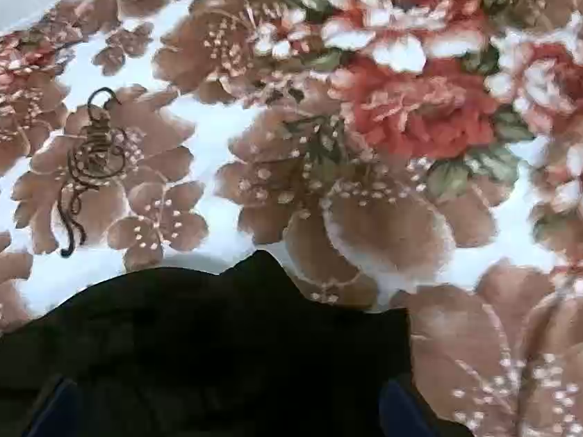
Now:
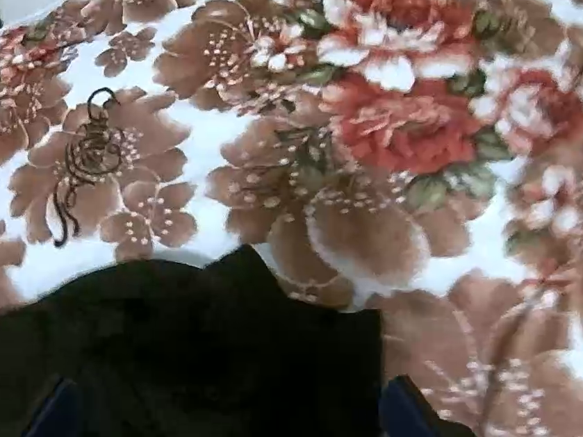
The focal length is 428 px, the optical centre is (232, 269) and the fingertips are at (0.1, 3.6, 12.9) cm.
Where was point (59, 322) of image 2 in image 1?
[67, 334]
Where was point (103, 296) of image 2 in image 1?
[112, 305]
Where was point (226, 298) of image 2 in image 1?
[233, 300]
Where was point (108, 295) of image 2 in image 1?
[118, 305]
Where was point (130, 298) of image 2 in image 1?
[140, 307]
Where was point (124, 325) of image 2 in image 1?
[133, 336]
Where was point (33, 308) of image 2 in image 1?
[40, 322]
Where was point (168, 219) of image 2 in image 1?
[177, 222]
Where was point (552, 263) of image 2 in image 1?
[581, 248]
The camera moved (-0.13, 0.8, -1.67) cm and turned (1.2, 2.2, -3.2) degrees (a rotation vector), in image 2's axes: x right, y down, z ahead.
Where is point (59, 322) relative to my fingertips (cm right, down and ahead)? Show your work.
Same point in image 1: (67, 334)
Lens distortion: too large to triangulate
Estimated depth ~ 24.6 cm
Right of the camera ~ -10.6 cm
Down from the camera ~ 3.2 cm
Offset = (right, down, depth) - fingertips = (-10.6, 3.2, 24.6) - (0.1, 3.6, 12.9) = (-10.7, -0.4, 11.7) cm
Between the fingers? no
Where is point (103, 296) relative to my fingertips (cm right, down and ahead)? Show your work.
Same point in image 1: (112, 305)
Lens distortion: small
With the camera's turn undone = (112, 305) rotated by (-1.2, -2.2, 3.2) degrees = (92, 307)
Shift in x = 92 - 103 = -11 px
Pixels from centre = 92 - 232 = -140 px
Depth = (focal length * move right - pixels from centre * move ahead) / shift = (428 * (-0.13) - (-140) * (-1.67)) / (-11) = (-55.64 - 233.8) / (-11) = -289.44 / (-11) = 26.3 cm
Right of the camera ~ -8.3 cm
Down from the camera ~ 1.7 cm
Offset = (right, down, depth) - fingertips = (-8.3, 1.7, 26.3) - (0.1, 3.6, 12.9) = (-8.4, -1.9, 13.4) cm
Between the fingers? no
